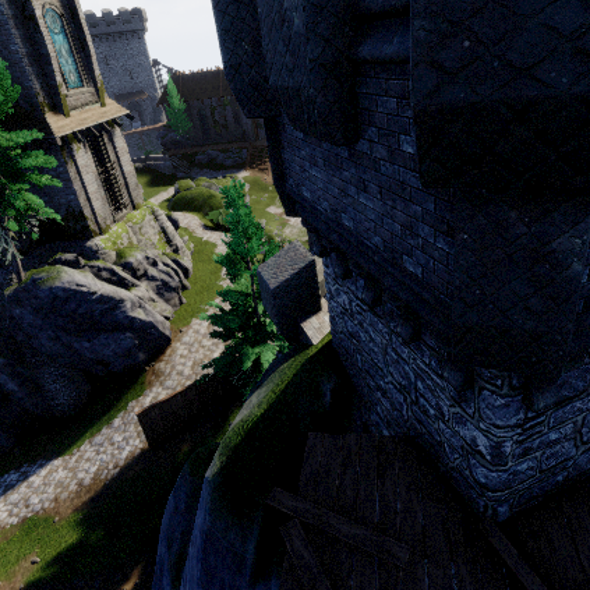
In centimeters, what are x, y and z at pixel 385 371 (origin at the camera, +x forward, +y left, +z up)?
(727, -148, -123)

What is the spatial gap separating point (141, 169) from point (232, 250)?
45.7 meters

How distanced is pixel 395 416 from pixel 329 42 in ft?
18.6

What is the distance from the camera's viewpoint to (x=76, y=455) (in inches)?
866

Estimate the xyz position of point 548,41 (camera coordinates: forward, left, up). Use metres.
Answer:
(2.23, -1.33, 1.33)

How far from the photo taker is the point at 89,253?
2454cm

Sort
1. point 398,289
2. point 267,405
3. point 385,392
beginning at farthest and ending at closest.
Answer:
point 267,405
point 385,392
point 398,289

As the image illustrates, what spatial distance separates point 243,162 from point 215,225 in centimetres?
1958

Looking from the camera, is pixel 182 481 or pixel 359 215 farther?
pixel 182 481

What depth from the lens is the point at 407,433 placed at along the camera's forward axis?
714cm

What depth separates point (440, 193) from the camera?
3.62m

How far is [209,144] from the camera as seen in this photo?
62.2 m

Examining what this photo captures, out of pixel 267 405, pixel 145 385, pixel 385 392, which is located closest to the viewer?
pixel 385 392

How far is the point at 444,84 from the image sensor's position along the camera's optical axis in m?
2.55

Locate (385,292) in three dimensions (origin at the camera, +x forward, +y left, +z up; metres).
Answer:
(5.54, -1.14, 0.05)

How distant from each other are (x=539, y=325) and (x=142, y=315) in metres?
22.0

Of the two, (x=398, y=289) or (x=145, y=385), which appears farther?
(x=145, y=385)

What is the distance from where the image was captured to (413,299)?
4808 mm

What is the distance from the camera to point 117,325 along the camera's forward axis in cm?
2256

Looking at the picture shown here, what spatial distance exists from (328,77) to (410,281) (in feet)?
7.15

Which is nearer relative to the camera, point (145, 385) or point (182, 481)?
point (182, 481)

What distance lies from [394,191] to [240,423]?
21.1 ft

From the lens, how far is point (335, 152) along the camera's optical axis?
17.7 ft
